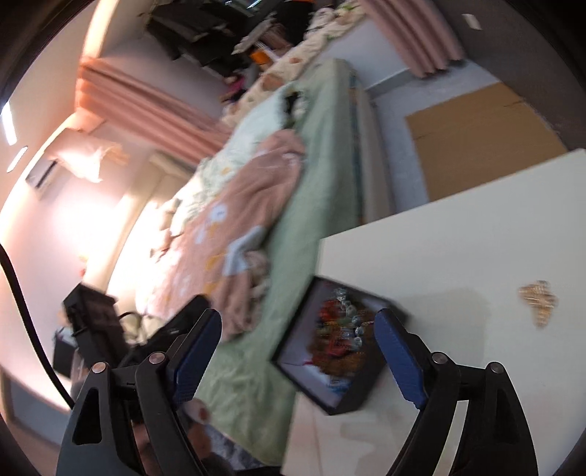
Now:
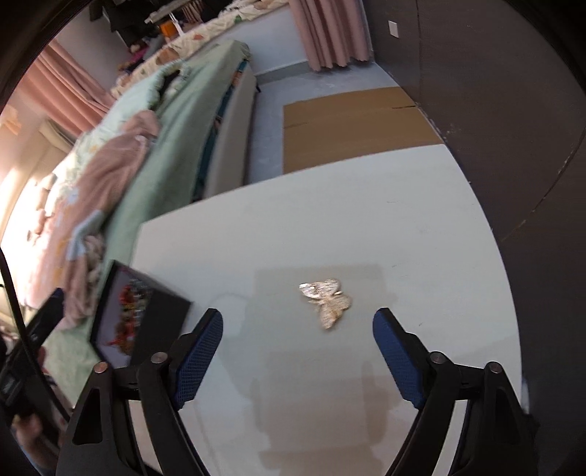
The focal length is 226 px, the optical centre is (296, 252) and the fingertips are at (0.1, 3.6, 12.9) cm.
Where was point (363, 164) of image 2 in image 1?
[546, 172]
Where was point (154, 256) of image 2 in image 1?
[344, 271]
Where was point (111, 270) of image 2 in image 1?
[310, 283]
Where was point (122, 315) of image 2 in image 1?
[318, 332]
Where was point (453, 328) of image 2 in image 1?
out of view
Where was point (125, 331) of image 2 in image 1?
[324, 349]
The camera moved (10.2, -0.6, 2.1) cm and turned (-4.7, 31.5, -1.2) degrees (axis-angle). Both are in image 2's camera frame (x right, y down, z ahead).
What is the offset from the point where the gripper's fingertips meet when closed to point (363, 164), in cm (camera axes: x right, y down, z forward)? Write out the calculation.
Same point in image 1: (546, 172)
Lens distortion: too large to triangulate
Estimated depth ≈ 21.9 cm
Right of the camera ≈ 7.1 cm
Down from the camera ≈ -9.2 cm
Offset = (right, down, depth) − fingertips = (7.1, -9.2, 21.9) − (0.1, 3.6, 12.9) = (7.0, -12.8, 9.0) cm
Between the fingers? no
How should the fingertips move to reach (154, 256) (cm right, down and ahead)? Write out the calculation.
Same point in image 1: (344, 271)
Lens distortion: too large to triangulate
Estimated depth ≈ 26.4 cm
Right of the camera ≈ -19.3 cm
Down from the camera ≈ 0.6 cm
Offset = (right, down, depth) − fingertips = (-19.3, 0.6, 26.4) − (0.1, 3.6, 12.9) = (-19.4, -3.0, 13.5) cm
Between the fingers? no
